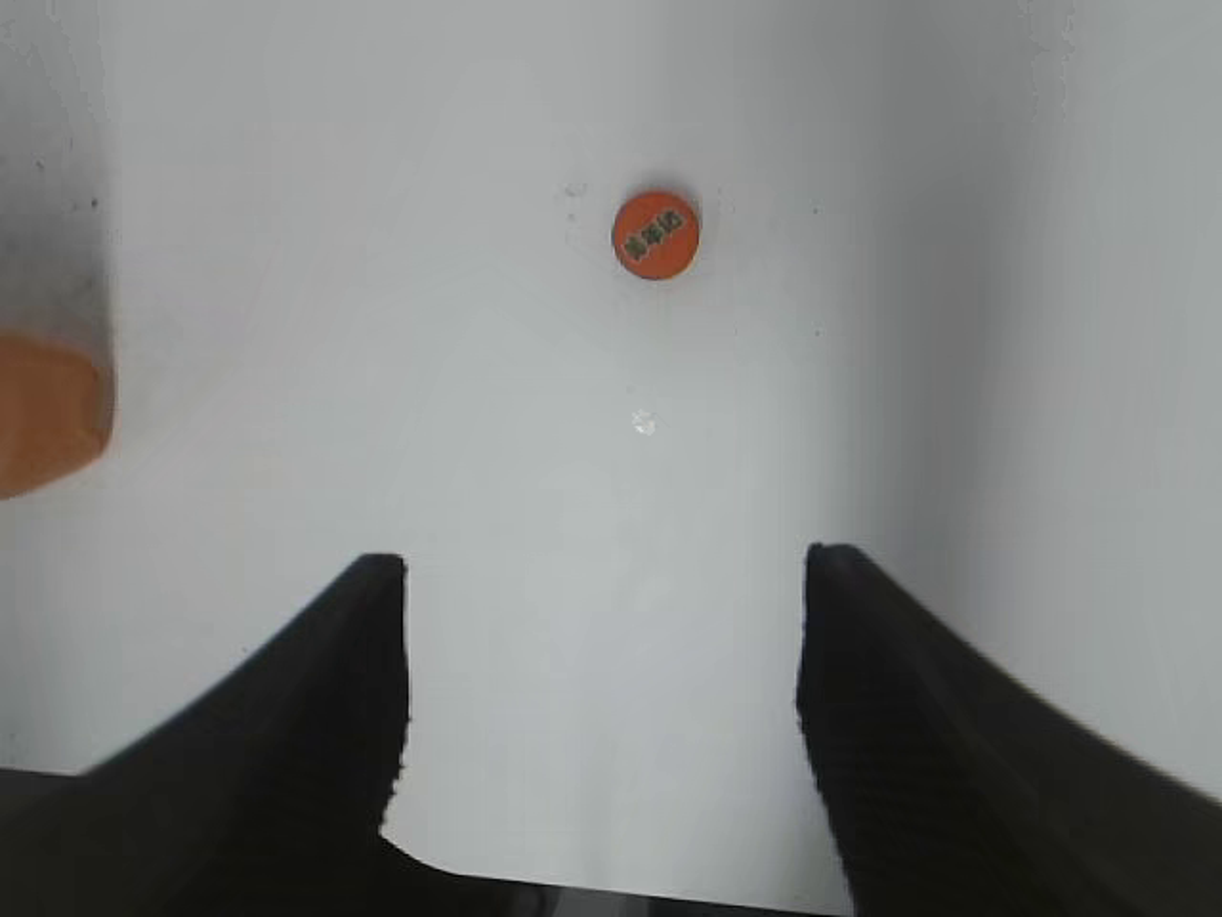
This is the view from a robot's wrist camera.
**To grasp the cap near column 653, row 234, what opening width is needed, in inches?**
1.1 in

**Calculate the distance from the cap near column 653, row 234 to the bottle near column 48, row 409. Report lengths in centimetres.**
22.0 cm

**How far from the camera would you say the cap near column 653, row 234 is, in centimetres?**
29.9 cm

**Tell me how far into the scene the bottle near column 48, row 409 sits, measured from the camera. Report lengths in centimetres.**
33.0 cm

